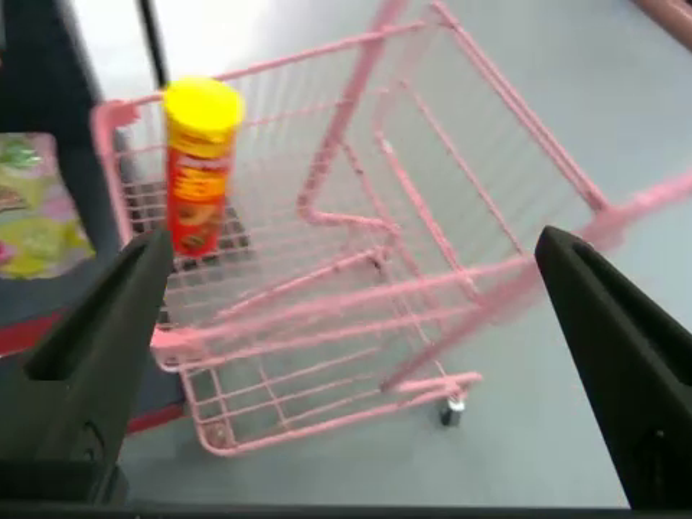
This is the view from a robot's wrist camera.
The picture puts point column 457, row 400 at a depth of 111.3 cm.
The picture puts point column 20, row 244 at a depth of 56.1 cm.
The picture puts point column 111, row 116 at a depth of 49.7 cm.
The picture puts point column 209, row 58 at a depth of 173.8 cm.
